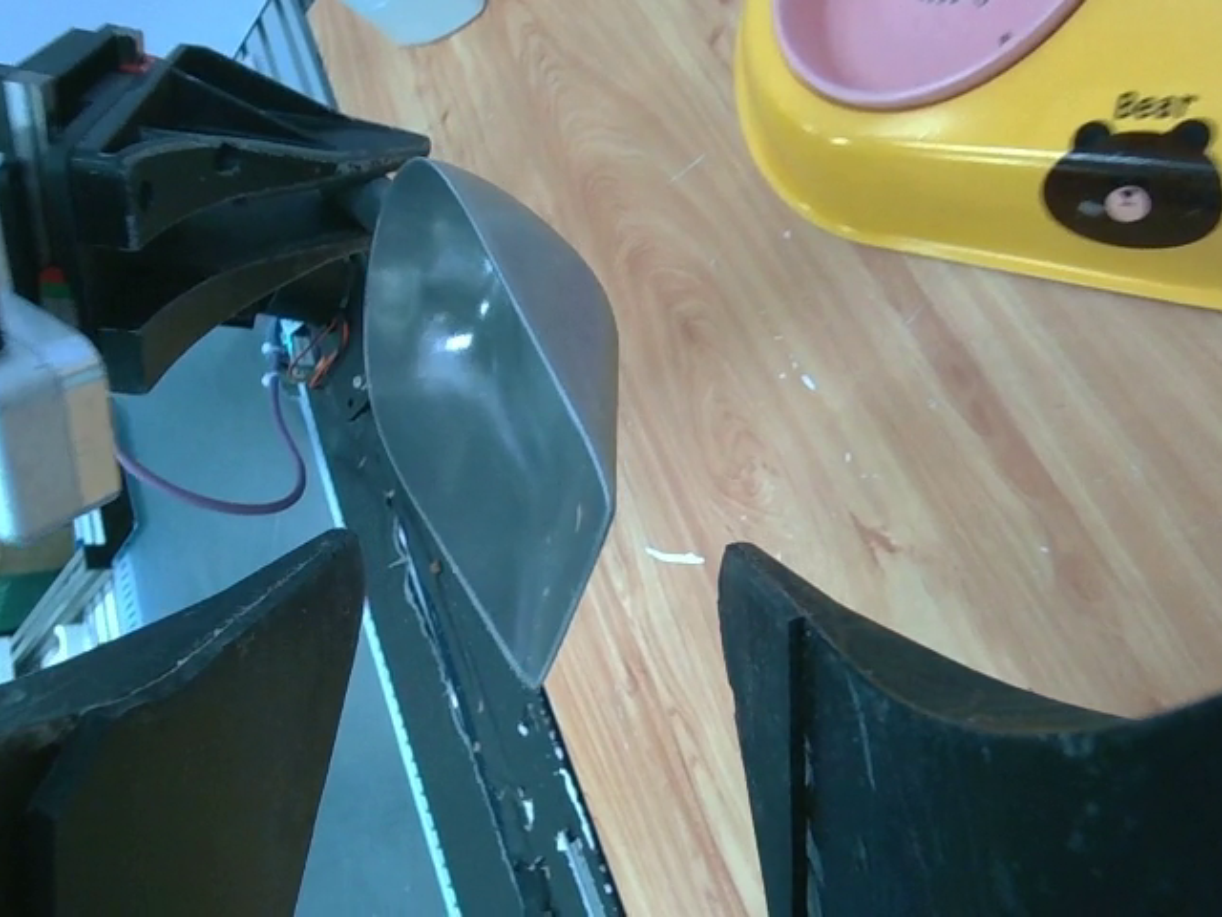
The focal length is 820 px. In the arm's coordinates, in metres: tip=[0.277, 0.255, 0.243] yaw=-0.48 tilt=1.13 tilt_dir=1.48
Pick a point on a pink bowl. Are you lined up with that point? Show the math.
Pink bowl: pixel (884, 56)
Spot straight below the gripper: (921, 549)
Gap right in the picture ~ 0.004 m
Gap up in the picture ~ 0.198 m
Picture right, in the arm's axes = (cos(yaw), sin(yaw)) = (cos(-0.48), sin(-0.48)) = (0.887, -0.462)
Picture up, in the arm's axes = (-sin(yaw), cos(yaw)) = (0.462, 0.887)
Move = gap right * picture right + gap up * picture up = 0.004 * (0.887, -0.462) + 0.198 * (0.462, 0.887) = (0.095, 0.174) m
Goal = tip + move = (0.277, 0.255) + (0.095, 0.174) = (0.372, 0.429) m
Length of the move = sqrt(0.095**2 + 0.174**2) = 0.198 m
Lined up (within 0.02 m)? 0.198 >= 0.02, so no
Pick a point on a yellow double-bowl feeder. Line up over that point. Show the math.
Yellow double-bowl feeder: pixel (1116, 144)
Spot straight below the gripper: (921, 549)
Gap right in the picture ~ 0.080 m
Gap up in the picture ~ 0.126 m
Picture right, in the arm's axes = (cos(yaw), sin(yaw)) = (cos(-0.48), sin(-0.48)) = (0.887, -0.462)
Picture up, in the arm's axes = (-sin(yaw), cos(yaw)) = (0.462, 0.887)
Move = gap right * picture right + gap up * picture up = 0.080 * (0.887, -0.462) + 0.126 * (0.462, 0.887) = (0.129, 0.075) m
Goal = tip + move = (0.277, 0.255) + (0.129, 0.075) = (0.406, 0.330) m
Length of the move = sqrt(0.129**2 + 0.075**2) = 0.149 m
Already lined up (within 0.02 m)? 0.149 >= 0.02, so no
